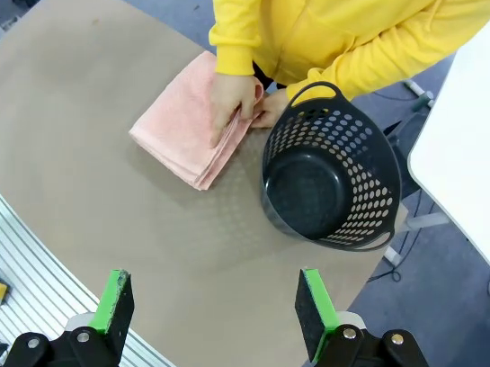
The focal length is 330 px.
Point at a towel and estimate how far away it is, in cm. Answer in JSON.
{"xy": [173, 130], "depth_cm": 64.8}
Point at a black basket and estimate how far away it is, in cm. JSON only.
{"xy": [331, 175], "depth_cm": 68.5}
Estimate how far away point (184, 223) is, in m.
0.678
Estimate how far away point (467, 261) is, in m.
1.454
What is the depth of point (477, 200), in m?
0.670
